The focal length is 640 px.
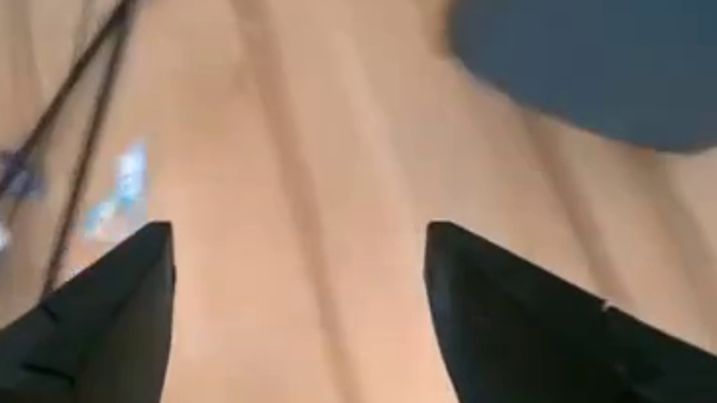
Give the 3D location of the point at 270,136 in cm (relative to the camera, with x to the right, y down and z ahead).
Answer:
(-3.9, -2.9, 27.5)

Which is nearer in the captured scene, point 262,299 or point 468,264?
point 468,264

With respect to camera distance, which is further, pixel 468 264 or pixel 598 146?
pixel 598 146

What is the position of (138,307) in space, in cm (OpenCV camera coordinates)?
(-2.6, 1.3, 7.3)

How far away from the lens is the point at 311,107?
0.284 m

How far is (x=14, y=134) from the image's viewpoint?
0.817ft

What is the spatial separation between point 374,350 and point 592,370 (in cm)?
19.2

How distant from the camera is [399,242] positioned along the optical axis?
0.274 m

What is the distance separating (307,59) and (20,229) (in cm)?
14.5

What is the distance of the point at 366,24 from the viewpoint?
0.303 m

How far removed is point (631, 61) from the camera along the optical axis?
0.844 ft

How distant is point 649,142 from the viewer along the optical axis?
12.21 inches

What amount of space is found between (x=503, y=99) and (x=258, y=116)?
0.116 meters

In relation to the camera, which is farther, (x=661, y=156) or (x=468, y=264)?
(x=661, y=156)

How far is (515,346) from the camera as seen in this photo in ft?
0.279

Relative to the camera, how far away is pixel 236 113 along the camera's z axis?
0.275 m

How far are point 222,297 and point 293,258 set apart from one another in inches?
1.29

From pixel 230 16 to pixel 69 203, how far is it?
0.374 feet

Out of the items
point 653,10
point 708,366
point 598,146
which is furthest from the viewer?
point 598,146

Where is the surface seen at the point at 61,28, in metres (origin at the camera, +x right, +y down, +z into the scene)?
(-0.135, -0.079, 0.267)

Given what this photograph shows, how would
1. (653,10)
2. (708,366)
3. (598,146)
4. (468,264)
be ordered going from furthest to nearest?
(598,146) → (653,10) → (468,264) → (708,366)

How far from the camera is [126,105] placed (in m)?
0.264
